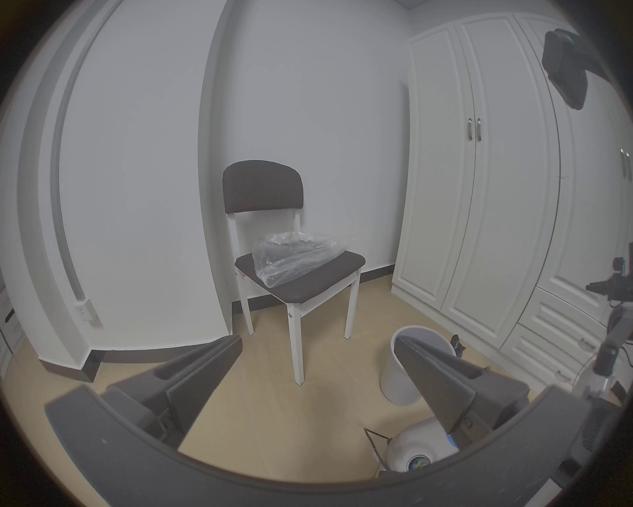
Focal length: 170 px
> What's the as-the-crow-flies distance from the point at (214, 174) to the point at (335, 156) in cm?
64.1 cm.
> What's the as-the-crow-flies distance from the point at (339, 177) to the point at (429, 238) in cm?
62.4 cm.
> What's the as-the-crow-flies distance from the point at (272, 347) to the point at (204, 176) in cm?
78.6 cm.
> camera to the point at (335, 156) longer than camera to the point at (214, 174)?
Yes.
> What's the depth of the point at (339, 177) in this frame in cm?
94.6 cm.
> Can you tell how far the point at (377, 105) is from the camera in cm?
86.8 cm.
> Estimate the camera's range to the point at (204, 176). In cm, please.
52.7 cm.
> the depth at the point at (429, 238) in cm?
84.9 cm.
